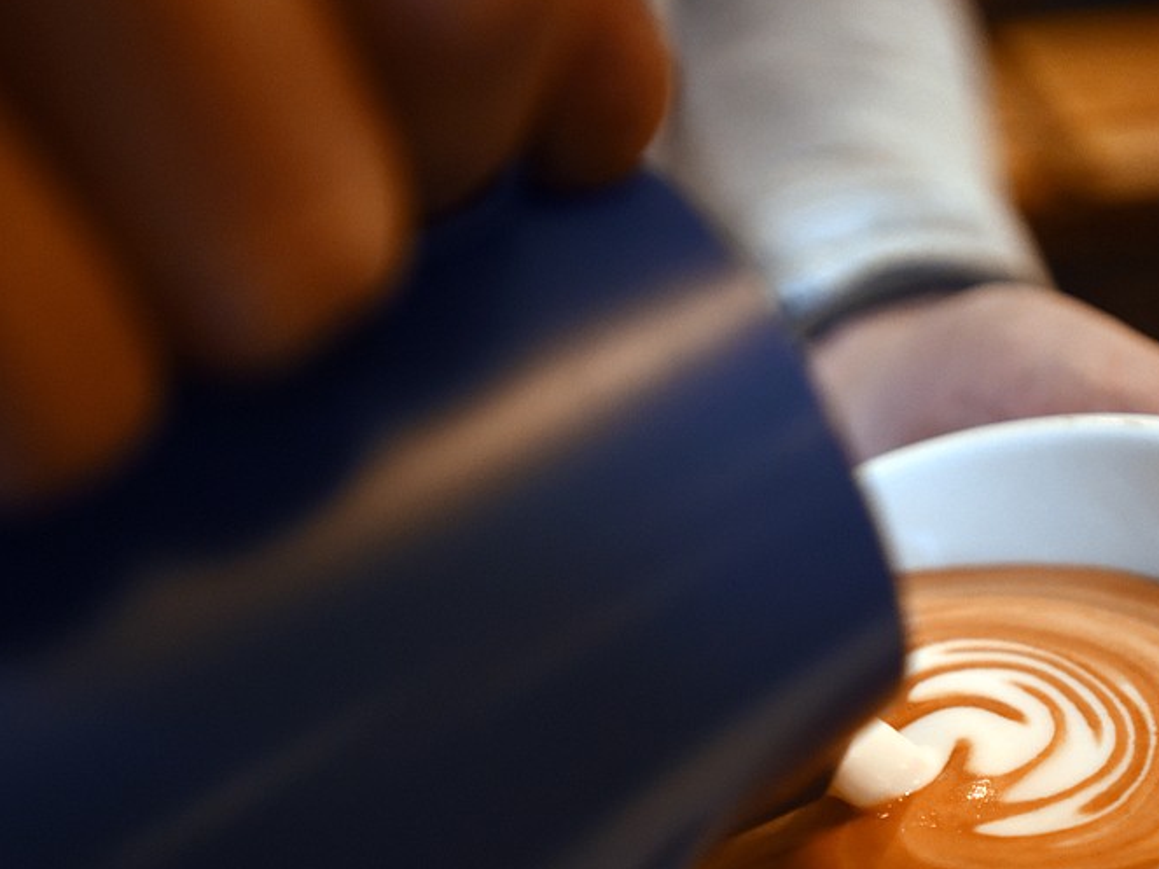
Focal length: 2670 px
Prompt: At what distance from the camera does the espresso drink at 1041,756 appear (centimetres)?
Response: 37.8 cm

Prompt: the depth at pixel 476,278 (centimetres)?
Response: 27.3 cm

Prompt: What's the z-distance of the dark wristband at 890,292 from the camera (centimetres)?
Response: 51.4 cm

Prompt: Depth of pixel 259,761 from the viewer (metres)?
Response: 0.261 m

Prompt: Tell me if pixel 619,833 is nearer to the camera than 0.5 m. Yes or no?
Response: Yes

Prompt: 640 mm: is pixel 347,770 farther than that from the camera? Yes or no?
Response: No

